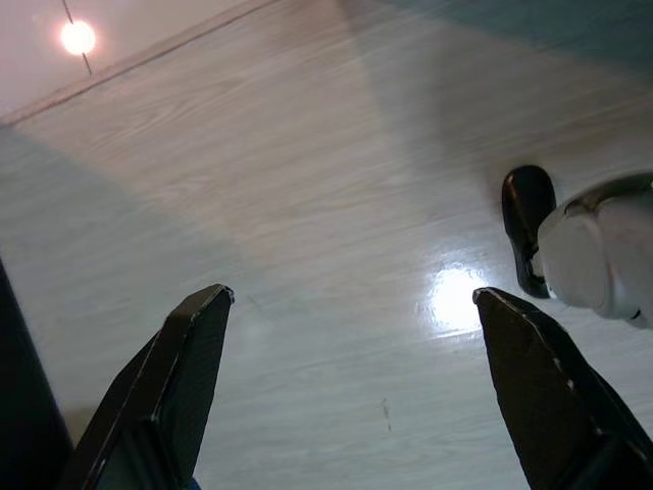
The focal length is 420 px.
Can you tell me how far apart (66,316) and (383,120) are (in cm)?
71.3

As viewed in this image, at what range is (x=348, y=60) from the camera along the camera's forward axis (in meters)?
0.583

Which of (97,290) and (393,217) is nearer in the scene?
(393,217)

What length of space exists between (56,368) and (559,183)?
0.962 meters

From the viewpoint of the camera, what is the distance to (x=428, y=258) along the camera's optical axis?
2.029 ft

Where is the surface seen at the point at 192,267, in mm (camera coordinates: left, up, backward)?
(232, -40, -701)

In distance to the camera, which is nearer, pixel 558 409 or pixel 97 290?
pixel 558 409

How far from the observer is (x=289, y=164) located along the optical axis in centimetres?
62.9

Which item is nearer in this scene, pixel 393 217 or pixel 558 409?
pixel 558 409

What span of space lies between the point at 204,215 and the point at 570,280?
0.535 m

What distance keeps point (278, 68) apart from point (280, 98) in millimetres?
42

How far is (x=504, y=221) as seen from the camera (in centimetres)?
58.1

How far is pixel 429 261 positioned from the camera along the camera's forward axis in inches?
24.36

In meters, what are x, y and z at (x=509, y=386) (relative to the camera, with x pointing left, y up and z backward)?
(-0.039, -0.031, -0.091)

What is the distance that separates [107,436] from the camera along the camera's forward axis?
61mm

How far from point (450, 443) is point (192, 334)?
69.0 centimetres

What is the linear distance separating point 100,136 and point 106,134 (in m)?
0.013

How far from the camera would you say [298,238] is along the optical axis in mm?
650

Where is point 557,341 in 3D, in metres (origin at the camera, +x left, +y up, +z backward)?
(-0.043, -0.018, -0.078)

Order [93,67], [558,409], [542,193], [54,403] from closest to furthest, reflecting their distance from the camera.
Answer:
[558,409] → [542,193] → [93,67] → [54,403]

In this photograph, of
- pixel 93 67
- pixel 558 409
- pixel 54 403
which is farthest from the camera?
pixel 54 403

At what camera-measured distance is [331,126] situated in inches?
23.84

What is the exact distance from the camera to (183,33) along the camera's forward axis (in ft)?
2.051
